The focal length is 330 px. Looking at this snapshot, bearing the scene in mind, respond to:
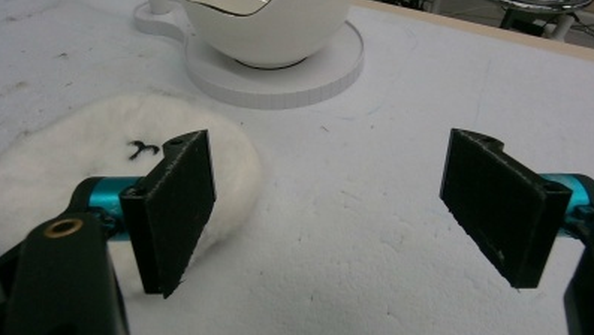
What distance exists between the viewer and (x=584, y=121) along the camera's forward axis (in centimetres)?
24.9

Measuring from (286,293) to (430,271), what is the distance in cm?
7.6

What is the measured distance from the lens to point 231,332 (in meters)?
0.151

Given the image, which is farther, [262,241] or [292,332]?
[262,241]

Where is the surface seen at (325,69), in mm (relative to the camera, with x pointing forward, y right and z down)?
(275, 24, -83)

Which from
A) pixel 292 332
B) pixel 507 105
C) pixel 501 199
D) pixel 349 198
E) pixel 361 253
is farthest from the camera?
pixel 507 105

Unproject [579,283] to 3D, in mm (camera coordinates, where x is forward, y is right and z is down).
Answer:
(66, 59, 24)

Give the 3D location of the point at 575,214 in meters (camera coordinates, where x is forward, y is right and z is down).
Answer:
(0.076, 0.067, 0.011)

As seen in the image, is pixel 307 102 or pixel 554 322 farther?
pixel 307 102

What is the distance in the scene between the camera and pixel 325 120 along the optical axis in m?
0.249

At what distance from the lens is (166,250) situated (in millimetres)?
79

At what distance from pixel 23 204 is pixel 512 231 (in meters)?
0.232

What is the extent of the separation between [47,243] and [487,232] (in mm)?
104

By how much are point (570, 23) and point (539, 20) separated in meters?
0.304

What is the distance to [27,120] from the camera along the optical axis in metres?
0.251

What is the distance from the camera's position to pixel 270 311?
6.19 inches

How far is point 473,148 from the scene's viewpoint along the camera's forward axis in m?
0.093

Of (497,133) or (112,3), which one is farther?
(112,3)

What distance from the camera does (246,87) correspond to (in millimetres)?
257

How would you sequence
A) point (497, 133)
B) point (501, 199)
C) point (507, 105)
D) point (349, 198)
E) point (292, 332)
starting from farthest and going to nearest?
point (507, 105)
point (497, 133)
point (349, 198)
point (292, 332)
point (501, 199)

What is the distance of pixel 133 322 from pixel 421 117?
0.751ft

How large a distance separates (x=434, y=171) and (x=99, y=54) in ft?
1.050

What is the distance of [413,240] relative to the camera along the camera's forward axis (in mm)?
182
